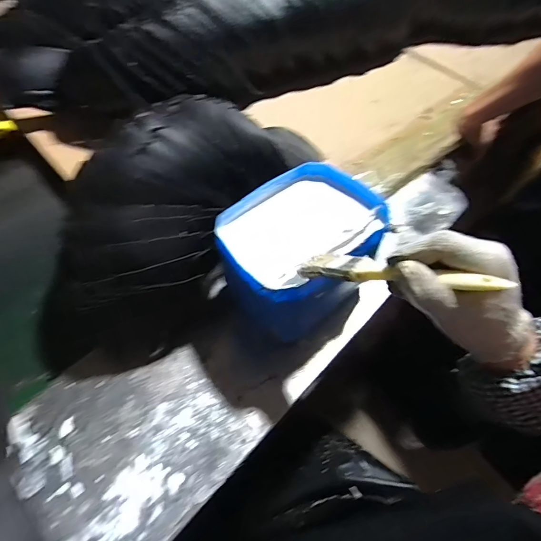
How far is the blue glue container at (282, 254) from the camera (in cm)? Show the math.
Endpoints: (237, 302), (361, 182)
Actual size ~ 22.1 cm
Size in the image = sqrt((361 - 237)**2 + (302 - 182)**2) = 173 px
Focal length ~ 370 px
Distance = focal length * actual size / size in the image = 370 * 22.1 / 173 = 47.3 cm
